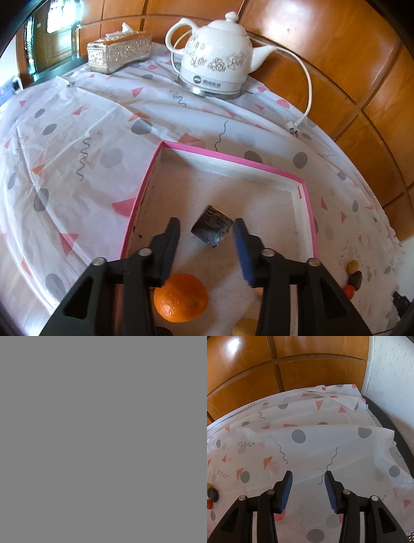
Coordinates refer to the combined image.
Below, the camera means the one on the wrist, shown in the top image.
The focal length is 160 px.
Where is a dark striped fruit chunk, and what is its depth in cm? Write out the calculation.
Location: (212, 228)
Edge pixels: (201, 240), (222, 212)
Apparent span = √((222 − 201)² + (240 − 212)²) = 35 px
True span ≈ 2.7 cm
Depth = focal length × true span ÷ apparent span = 160 × 2.7 ÷ 35 = 12.3 cm
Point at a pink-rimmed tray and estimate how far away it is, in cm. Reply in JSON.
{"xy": [231, 159], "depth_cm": 17.0}
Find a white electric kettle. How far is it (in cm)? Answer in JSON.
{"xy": [216, 64], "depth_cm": 22.9}
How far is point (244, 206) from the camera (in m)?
0.17
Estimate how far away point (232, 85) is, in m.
0.28
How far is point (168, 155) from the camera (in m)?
0.17
